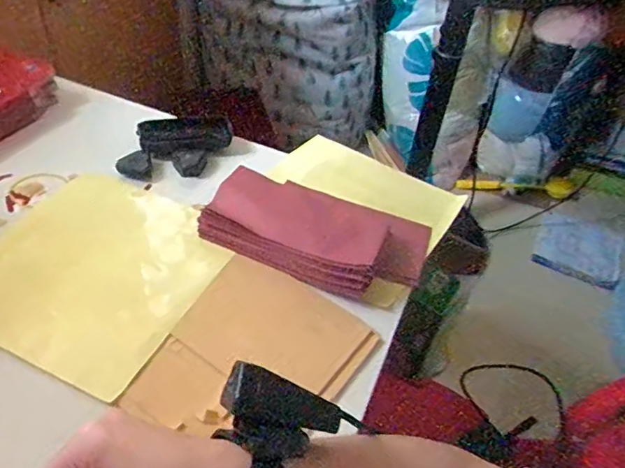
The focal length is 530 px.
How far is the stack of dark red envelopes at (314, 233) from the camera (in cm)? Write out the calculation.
Opposite edges: (207, 204), (420, 273)
Actual size ~ 23.8 cm
Apparent size = sqrt((420 - 207)**2 + (273 - 204)**2) = 224 px
Depth = focal length * actual size / apparent size = 530 * 23.8 / 224 = 56.3 cm
